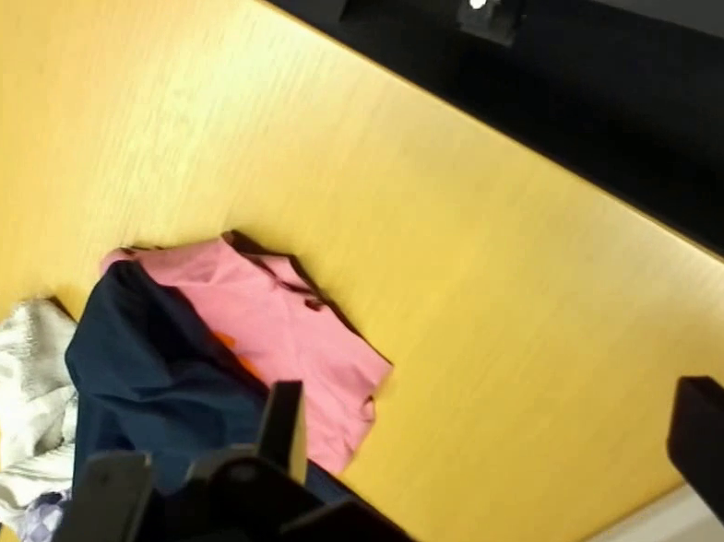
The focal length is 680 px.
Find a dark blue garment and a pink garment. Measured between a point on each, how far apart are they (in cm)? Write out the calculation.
Dark blue garment: at (169, 393), depth ≈ 49.7 cm
Pink garment: at (263, 310), depth ≈ 52.0 cm
Difference in the image plane ≈ 9.0 cm
Depth difference = 52.0 − 49.7 = 2.3 cm
Total distance = √(difference in the image plane² + depth difference²) = √(9.0² + 2.3²) = 9.3 cm
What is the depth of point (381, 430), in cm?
54.6
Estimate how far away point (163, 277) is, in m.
0.525
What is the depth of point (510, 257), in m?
0.462
